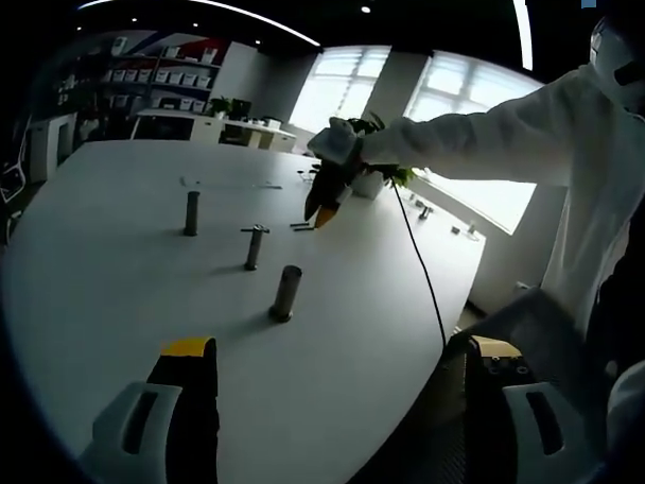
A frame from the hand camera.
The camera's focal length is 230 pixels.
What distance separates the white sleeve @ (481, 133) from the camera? 9.9 in
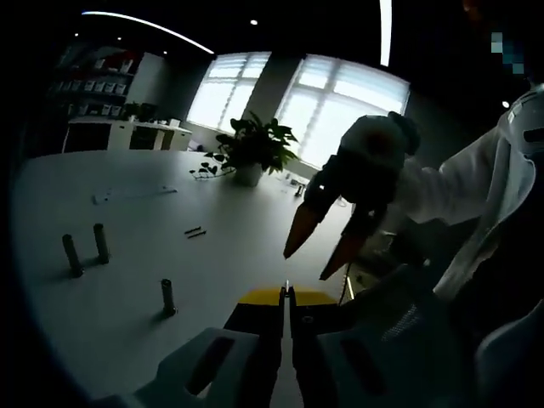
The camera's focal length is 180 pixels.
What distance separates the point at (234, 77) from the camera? 116.6 in
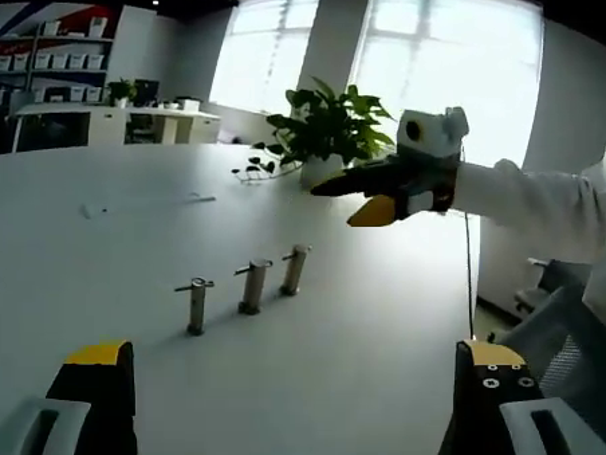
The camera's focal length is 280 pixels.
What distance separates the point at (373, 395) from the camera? 9.5 in
